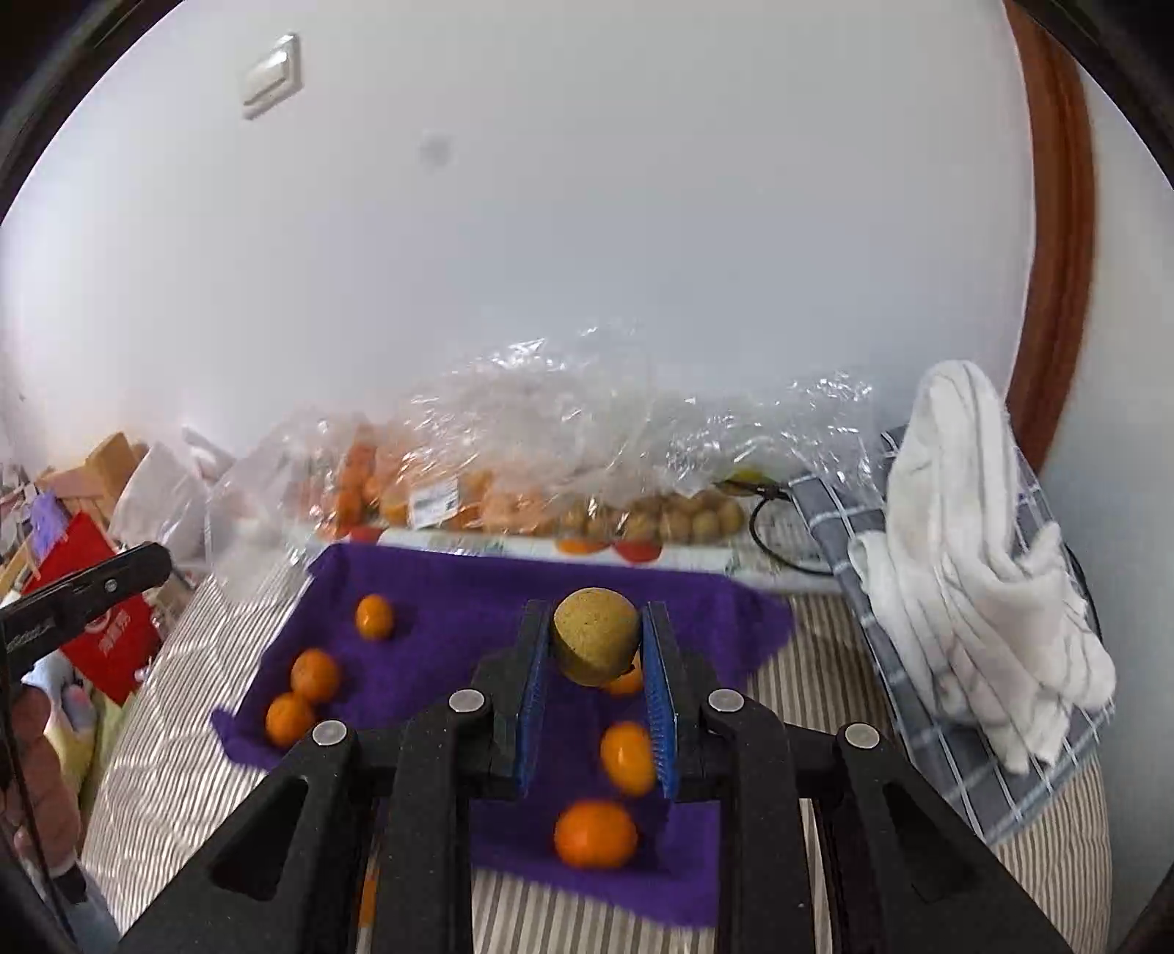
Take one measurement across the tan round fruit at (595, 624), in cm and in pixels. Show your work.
Real size ~ 2.6 cm
Edge pixels: (590, 686), (598, 588)
Size in pixels = sqrt((598 - 590)**2 + (686 - 588)**2) = 98 px
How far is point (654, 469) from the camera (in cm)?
34.9
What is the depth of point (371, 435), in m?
0.44
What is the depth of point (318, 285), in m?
0.37
